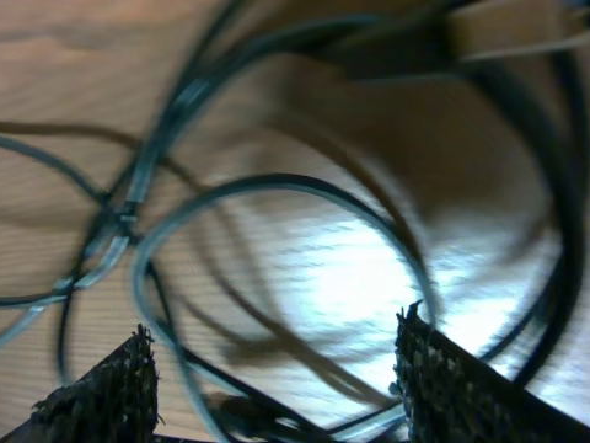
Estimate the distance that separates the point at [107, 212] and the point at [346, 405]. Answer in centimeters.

11.9

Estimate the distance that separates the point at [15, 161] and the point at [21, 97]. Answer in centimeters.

2.9

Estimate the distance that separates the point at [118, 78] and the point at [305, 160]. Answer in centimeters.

7.3

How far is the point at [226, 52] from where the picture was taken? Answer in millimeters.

122

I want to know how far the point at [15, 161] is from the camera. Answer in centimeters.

16.2

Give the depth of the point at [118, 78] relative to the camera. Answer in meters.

0.135

